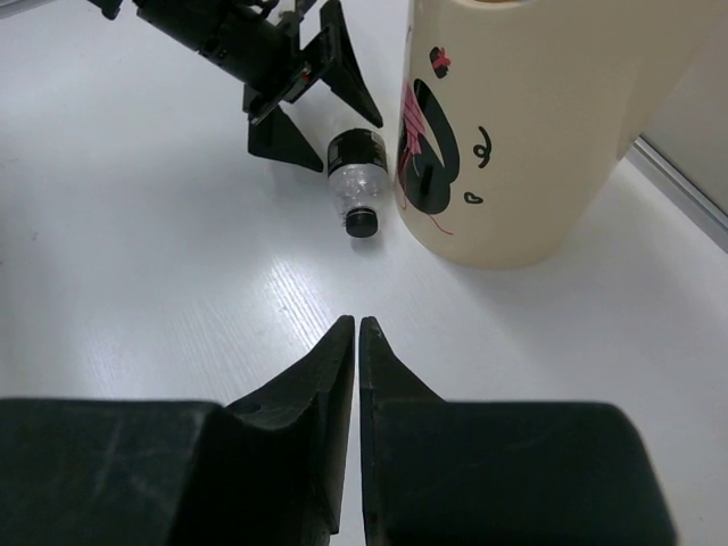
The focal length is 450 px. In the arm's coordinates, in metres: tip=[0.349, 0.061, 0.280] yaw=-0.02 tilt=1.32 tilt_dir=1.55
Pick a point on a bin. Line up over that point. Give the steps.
Bin: pixel (535, 125)
Where the gripper would land: (364, 423)
Gap right in the picture: about 0.107 m
Gap up in the picture: about 0.157 m
Picture right, in the arm's axes = (cos(yaw), sin(yaw)) = (cos(-0.02), sin(-0.02)) = (1.000, -0.020)
Picture up, in the arm's axes = (-sin(yaw), cos(yaw)) = (0.020, 1.000)
Move = gap right * picture right + gap up * picture up = 0.107 * (1.000, -0.020) + 0.157 * (0.020, 1.000) = (0.110, 0.155) m
Target = tip + move = (0.349, 0.061) + (0.110, 0.155) = (0.459, 0.216) m
Distance to move = sqrt(0.110^2 + 0.155^2) = 0.190 m
Lined up before moving (within 0.02 m)? 0.190 >= 0.02, so no
